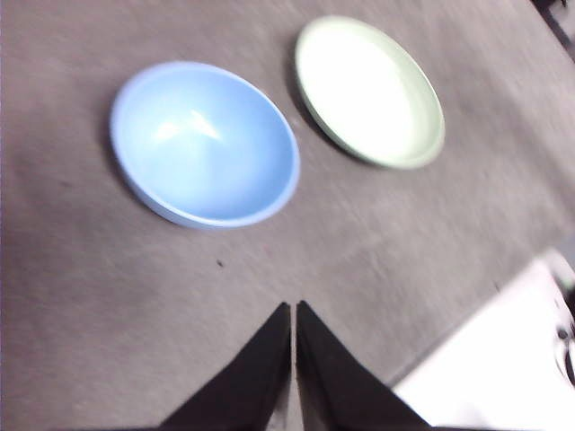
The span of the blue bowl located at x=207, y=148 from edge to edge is 140 millimetres.
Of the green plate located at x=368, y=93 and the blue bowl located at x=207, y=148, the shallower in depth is the blue bowl.
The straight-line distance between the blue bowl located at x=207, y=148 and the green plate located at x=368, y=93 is 236 millimetres.
